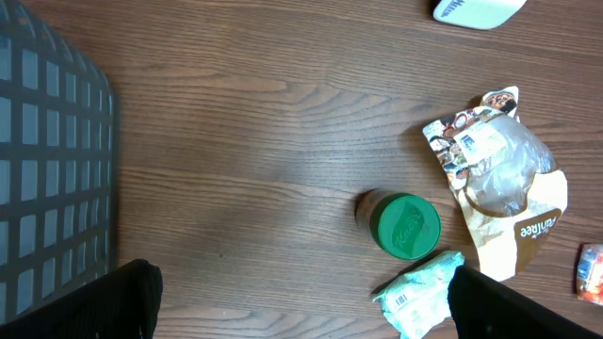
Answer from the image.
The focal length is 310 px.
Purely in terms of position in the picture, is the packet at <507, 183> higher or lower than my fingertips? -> higher
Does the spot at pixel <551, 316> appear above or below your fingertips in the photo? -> below
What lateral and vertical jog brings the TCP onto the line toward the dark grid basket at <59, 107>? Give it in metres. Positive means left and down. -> (+0.178, -0.016)
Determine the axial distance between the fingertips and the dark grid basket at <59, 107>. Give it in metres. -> 0.148
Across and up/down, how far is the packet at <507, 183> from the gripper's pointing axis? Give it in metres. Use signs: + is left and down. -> (-0.241, +0.099)
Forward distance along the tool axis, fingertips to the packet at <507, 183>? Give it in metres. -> 0.245
